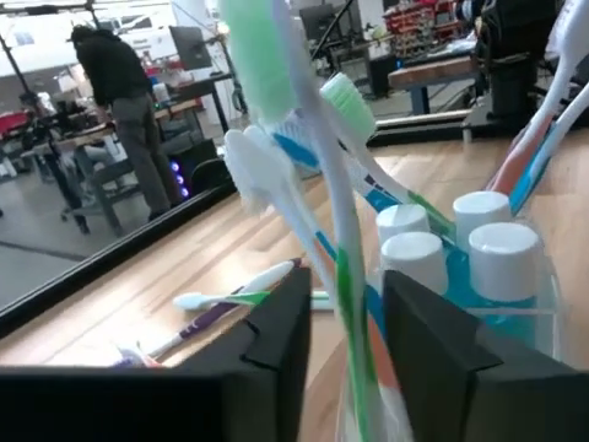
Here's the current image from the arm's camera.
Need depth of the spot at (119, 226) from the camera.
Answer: ~3.64 m.
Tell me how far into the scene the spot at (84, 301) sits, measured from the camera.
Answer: ~0.42 m.
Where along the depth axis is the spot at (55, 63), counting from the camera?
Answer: ~4.36 m.
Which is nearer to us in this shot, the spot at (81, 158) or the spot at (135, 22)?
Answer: The spot at (81, 158).
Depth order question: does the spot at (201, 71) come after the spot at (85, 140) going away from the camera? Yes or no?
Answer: Yes.
